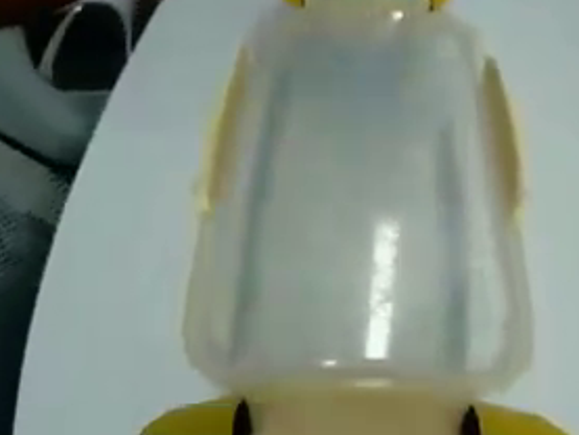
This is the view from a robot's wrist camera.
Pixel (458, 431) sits 10.3 cm from the camera.
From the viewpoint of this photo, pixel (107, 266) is 23.0 cm away.
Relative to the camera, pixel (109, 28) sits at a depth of 50.4 cm.
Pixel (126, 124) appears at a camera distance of 27.3 cm.
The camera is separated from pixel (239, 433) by 9.4 cm.
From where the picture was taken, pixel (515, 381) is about 17.6 cm away.
